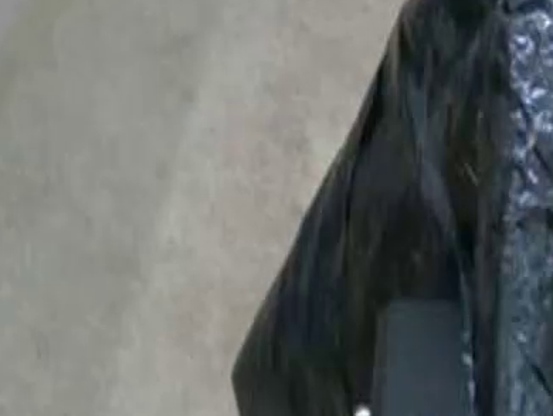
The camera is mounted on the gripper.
1. is the folded black bag @ (538, 203) nearer to camera compared to the surface at (280, 198)
Write 1 for yes and 0 for no.
1
2. is the surface at (180, 74) nearer to camera compared to the surface at (251, 256)
Write 1 for yes and 0 for no.
0
3. is the surface at (91, 122) nearer to camera compared to the surface at (98, 0)
Write 1 for yes and 0 for no.
1
4. is the surface at (465, 146) nearer to camera compared to the surface at (31, 131)
Write 1 for yes and 0 for no.
1
5. Let me check the distance from the folded black bag @ (538, 203) to the surface at (98, 0). Use mm. Use a full sentence.
distance from the folded black bag @ (538, 203) to the surface at (98, 0) is roughly 841 mm
6. From the surface at (251, 256), how far is the surface at (280, 198)? Use mm. Use a full sentence.
The surface at (251, 256) and the surface at (280, 198) sit about 73 mm from each other.
